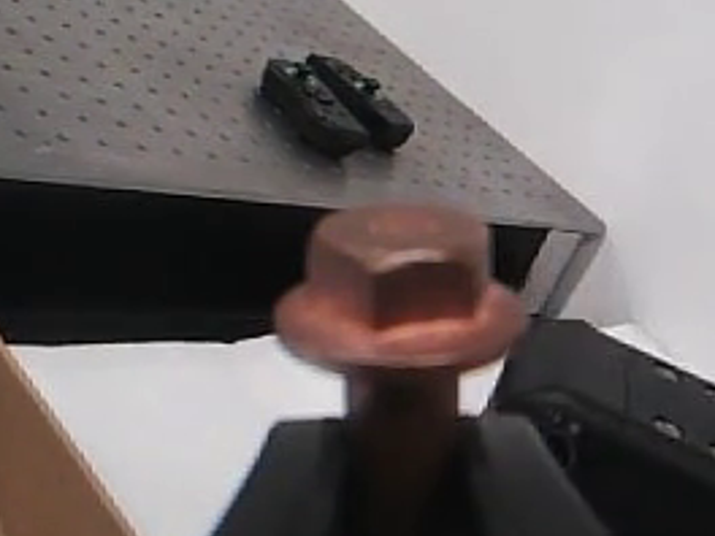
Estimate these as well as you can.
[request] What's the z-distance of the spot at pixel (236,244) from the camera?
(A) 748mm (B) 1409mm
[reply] A
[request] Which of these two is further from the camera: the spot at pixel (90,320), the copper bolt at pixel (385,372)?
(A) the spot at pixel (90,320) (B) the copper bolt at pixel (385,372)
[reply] A
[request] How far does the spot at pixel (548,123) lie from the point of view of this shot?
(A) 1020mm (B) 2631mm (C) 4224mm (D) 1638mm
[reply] A
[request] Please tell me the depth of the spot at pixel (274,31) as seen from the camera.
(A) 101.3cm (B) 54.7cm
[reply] A
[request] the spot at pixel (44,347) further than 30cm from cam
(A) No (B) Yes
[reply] B
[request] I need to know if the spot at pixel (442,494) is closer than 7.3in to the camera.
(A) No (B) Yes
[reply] B
